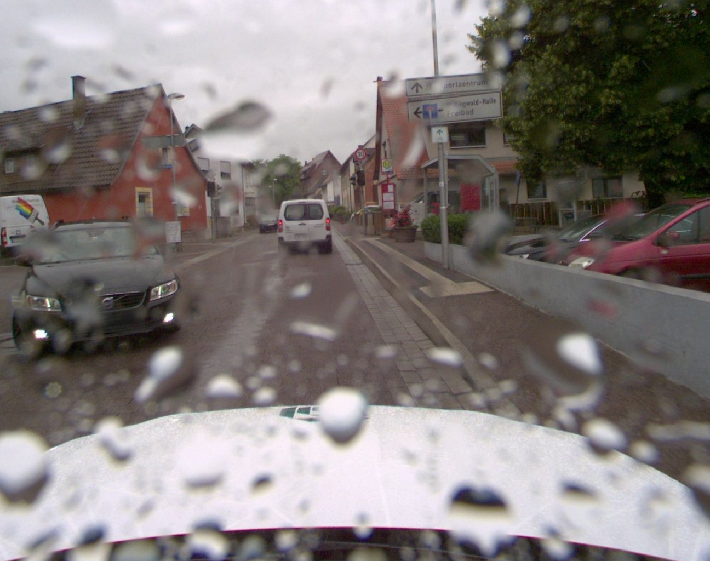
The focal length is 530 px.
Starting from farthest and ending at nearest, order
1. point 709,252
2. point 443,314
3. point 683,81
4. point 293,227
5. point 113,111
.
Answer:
point 113,111 > point 293,227 > point 683,81 > point 709,252 > point 443,314

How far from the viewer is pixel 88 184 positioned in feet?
73.0

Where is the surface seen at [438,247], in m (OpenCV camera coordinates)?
(1.71, -0.73, 11.38)

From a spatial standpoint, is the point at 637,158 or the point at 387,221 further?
the point at 387,221

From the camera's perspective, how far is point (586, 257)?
802 centimetres

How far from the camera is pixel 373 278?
11.0 m

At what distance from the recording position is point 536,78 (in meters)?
13.1

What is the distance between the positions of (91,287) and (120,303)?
0.39m

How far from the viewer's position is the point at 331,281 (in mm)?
10768

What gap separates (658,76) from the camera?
1286cm

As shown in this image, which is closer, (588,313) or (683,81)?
(588,313)

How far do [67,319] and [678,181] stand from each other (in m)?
14.2

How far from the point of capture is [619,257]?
772 centimetres

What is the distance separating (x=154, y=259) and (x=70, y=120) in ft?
80.7

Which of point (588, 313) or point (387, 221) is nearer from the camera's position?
point (588, 313)

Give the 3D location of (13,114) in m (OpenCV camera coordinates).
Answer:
(-19.46, -9.23, 27.86)

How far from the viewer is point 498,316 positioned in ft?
20.0

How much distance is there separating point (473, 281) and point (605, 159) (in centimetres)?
754

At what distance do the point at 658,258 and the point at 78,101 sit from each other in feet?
86.7

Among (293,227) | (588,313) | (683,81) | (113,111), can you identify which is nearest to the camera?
(588,313)

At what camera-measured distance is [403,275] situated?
10019mm

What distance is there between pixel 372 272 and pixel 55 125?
22.6 meters

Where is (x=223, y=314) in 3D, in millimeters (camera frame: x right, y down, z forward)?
(-1877, 462, 7508)
